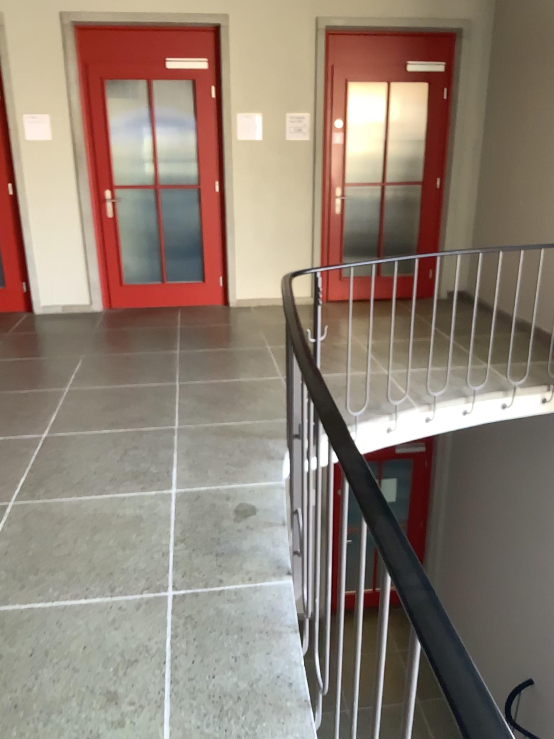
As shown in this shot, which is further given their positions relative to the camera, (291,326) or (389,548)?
(291,326)

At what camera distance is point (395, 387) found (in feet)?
13.0

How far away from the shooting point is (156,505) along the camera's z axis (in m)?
2.66

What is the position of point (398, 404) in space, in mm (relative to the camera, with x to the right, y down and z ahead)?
(729, 223, 3773)

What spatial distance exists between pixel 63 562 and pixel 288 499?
104 centimetres

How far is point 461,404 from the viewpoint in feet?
12.6

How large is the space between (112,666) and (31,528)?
86 centimetres

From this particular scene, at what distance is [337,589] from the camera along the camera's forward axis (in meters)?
1.28

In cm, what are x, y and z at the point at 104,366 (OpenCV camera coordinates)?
(-121, 0, 431)

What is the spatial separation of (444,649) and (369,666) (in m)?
0.39

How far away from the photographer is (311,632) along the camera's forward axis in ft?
5.46

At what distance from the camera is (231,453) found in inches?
122

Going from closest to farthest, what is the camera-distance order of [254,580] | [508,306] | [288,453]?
[288,453] → [254,580] → [508,306]

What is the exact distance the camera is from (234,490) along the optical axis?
2768 mm

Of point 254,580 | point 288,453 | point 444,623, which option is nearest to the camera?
point 444,623

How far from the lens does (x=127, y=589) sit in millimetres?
2166

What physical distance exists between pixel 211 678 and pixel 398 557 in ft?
3.88

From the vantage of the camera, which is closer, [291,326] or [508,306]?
[291,326]

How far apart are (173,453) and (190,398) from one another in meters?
0.71

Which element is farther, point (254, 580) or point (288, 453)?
point (254, 580)

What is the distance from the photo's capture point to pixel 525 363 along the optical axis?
3727 mm

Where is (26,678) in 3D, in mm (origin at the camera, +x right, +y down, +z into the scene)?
(-734, 905, 1809)

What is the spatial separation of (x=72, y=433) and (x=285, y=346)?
1573 millimetres
